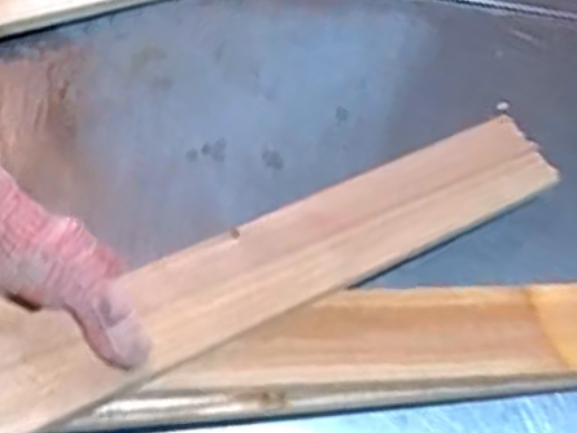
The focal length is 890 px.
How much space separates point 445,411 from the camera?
579mm

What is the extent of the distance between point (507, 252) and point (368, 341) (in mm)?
164

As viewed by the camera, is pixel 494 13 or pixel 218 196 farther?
pixel 494 13

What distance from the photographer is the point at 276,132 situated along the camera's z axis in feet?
2.068

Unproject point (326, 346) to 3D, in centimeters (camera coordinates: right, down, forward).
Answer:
(2.1, 7.6, 52.2)

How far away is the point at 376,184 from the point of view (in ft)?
1.886

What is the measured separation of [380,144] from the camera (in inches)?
24.94

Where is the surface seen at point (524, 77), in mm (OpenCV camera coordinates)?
(164, -98, 676)

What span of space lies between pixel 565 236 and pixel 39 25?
40.0 centimetres

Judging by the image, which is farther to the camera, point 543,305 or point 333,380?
point 543,305

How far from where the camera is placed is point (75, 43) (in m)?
0.627

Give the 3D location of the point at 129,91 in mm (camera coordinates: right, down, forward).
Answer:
(-113, -89, 627)

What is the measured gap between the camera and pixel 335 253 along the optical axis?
0.538m

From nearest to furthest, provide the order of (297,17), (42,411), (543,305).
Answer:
(42,411)
(543,305)
(297,17)

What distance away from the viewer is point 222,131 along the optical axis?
62.5 centimetres

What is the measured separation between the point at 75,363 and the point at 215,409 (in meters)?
0.092

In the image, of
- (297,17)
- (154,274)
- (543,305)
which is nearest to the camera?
(154,274)

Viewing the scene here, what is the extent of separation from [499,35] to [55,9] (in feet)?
1.056

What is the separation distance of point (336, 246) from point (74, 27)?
25.0 cm

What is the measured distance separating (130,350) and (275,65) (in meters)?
0.276

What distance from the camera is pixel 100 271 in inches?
18.72

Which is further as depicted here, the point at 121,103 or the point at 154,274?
the point at 121,103

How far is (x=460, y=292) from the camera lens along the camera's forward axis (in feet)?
1.867
